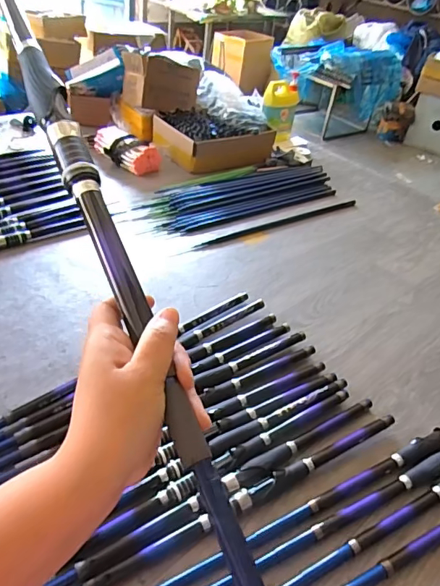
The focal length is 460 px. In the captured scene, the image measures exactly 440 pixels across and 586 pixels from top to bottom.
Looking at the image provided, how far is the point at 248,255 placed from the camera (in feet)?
3.75

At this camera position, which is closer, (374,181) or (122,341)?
(122,341)

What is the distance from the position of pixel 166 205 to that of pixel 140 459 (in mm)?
1064

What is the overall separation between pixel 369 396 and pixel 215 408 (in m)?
0.28

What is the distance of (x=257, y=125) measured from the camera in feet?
5.05

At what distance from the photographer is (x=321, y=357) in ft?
2.87

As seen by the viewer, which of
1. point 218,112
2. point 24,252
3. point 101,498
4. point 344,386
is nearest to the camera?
point 101,498

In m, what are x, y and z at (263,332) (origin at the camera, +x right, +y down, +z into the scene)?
(0.085, 0.077, 0.906)

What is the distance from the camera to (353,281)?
109.8 centimetres

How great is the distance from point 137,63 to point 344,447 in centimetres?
137.0

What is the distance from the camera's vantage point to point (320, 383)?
803 mm

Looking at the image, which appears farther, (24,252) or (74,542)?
(24,252)

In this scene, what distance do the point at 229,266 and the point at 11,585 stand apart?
0.89 m

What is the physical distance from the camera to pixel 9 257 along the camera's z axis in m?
1.02

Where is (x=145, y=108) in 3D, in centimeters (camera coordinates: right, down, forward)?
(-25.4, -63.3, 158.1)

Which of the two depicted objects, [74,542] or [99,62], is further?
[99,62]

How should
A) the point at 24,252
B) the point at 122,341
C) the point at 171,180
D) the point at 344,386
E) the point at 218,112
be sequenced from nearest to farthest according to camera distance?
the point at 122,341, the point at 344,386, the point at 24,252, the point at 171,180, the point at 218,112

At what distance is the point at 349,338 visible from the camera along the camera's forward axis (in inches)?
36.57

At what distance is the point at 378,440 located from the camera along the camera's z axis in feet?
2.43

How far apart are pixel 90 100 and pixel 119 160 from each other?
0.36m

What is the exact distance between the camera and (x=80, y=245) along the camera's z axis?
3.522 ft

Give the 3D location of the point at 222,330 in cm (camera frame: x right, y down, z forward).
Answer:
(0.5, 7.2, 89.7)

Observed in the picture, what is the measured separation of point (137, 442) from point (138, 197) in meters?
1.11
